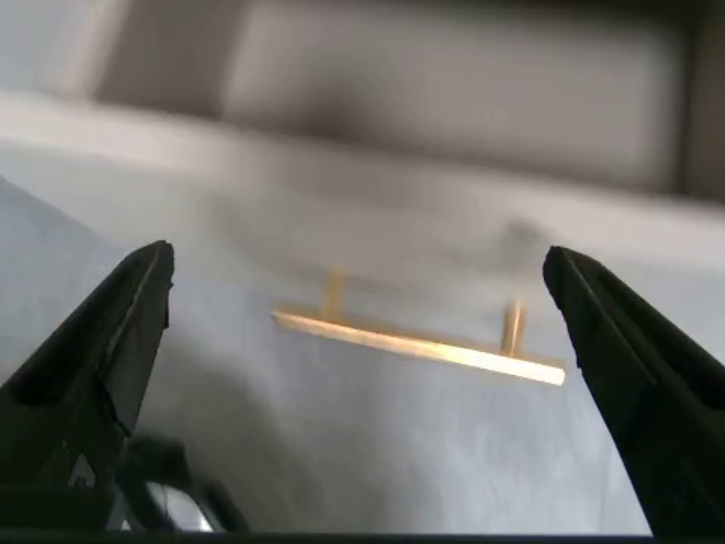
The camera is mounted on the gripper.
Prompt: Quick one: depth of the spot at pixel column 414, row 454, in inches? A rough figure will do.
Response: 26 inches, roughly.

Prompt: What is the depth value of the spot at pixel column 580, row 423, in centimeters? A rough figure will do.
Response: That's 66 centimeters.

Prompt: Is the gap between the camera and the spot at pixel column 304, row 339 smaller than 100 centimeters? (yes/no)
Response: Yes.

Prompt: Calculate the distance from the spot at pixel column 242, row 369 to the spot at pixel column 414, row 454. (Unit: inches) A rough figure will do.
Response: Roughly 10 inches in a straight line.

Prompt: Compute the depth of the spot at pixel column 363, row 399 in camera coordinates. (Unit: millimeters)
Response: 671 millimeters.

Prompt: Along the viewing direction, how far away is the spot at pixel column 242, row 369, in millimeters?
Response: 679 millimeters.

